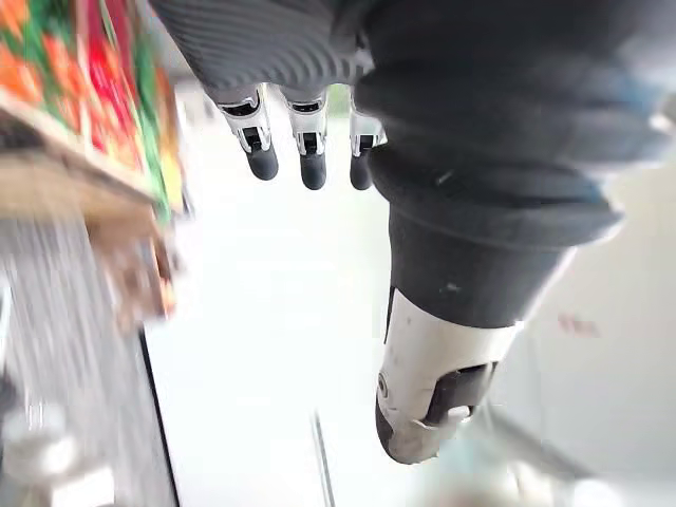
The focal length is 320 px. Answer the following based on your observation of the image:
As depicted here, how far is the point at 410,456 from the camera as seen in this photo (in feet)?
0.41

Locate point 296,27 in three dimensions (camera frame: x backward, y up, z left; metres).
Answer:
(-0.072, 0.053, 0.012)

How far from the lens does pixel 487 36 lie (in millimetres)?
47

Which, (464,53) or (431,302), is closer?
(464,53)

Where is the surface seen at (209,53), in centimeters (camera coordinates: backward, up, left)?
(-8.5, 5.6, 3.7)

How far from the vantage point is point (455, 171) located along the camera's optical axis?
58mm

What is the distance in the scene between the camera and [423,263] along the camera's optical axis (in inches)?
2.91

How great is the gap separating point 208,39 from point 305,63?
0.080 ft

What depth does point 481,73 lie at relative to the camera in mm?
49

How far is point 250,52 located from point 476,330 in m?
0.09

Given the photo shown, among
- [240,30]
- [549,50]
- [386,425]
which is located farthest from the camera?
[386,425]

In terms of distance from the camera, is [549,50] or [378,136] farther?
[378,136]

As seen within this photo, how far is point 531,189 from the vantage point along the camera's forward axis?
0.06 m

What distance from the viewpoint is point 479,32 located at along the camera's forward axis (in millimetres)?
47

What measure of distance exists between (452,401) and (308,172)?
0.467ft

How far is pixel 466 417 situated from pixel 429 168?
0.298 ft

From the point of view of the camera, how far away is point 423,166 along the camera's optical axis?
0.06 m

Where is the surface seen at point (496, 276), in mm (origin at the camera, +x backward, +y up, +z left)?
(-67, -3, -31)

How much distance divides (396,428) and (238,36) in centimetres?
12.9

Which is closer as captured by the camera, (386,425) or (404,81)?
(404,81)

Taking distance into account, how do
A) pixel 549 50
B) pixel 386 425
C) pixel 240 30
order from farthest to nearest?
1. pixel 386 425
2. pixel 240 30
3. pixel 549 50

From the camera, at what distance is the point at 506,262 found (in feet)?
0.21
